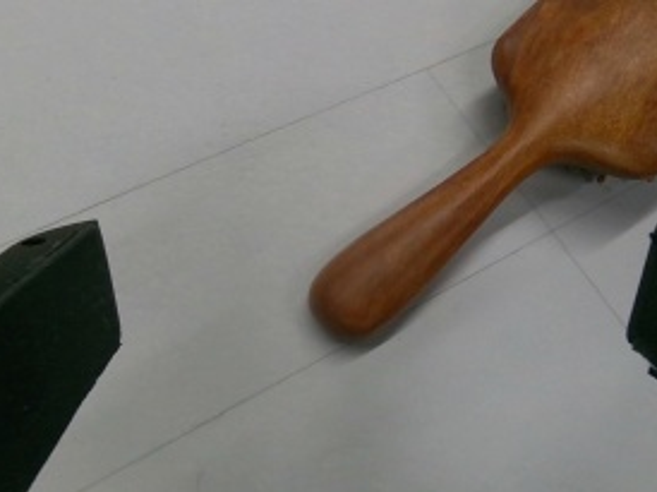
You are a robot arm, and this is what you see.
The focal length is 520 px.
Q: Sanity check: how long is the handle really? A rough figure will do. Tell me briefly.
A: Around 98 mm long.
Q: I'd like the distance from the camera to the handle. A rough figure will do. Tell me briefly.
A: Around 176 mm.
Q: gripper aperture needed for the handle? A rough figure will do. Tell me briefly.
A: Around 23 mm, I'd say.
